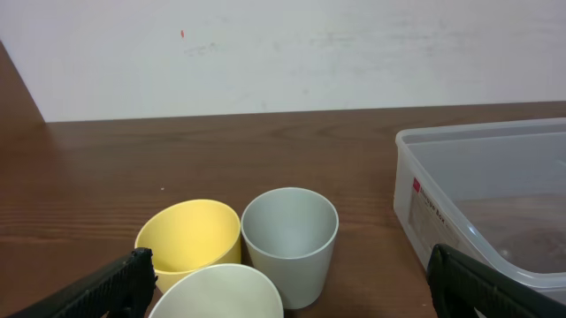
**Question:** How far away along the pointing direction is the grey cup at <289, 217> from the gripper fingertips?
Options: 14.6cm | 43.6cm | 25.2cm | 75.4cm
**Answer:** 14.6cm

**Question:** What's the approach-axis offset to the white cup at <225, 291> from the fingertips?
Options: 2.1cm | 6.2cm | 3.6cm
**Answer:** 6.2cm

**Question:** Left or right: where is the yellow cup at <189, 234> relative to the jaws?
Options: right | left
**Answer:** left

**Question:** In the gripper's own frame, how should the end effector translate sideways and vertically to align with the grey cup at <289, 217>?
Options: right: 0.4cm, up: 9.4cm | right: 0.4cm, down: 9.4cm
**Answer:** right: 0.4cm, down: 9.4cm

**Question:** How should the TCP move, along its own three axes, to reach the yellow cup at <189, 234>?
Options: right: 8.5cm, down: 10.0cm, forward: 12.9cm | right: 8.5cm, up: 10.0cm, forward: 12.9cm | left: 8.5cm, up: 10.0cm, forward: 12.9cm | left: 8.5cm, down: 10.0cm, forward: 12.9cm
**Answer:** left: 8.5cm, down: 10.0cm, forward: 12.9cm

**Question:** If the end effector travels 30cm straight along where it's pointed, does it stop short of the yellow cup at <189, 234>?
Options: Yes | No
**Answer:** No

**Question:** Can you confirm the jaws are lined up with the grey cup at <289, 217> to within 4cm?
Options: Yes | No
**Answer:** No

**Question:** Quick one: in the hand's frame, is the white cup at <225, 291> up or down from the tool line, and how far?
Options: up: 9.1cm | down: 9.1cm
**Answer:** down: 9.1cm

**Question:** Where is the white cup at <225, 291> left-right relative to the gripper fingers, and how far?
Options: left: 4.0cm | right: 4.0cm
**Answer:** left: 4.0cm

